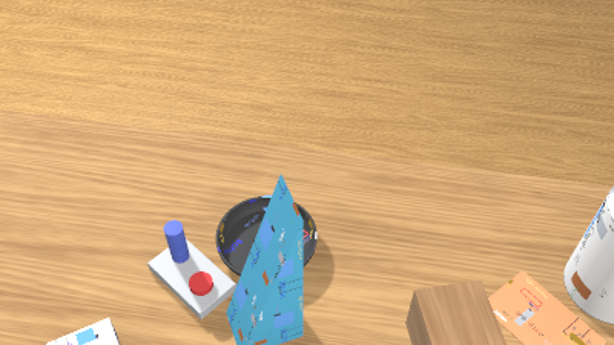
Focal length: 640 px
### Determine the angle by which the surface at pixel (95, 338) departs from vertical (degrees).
90°

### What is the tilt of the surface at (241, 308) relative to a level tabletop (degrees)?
71°

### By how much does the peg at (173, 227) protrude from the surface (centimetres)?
4 centimetres

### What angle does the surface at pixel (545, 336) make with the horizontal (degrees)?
0°

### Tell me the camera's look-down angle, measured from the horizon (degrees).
49°

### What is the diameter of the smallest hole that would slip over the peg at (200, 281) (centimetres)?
2 centimetres

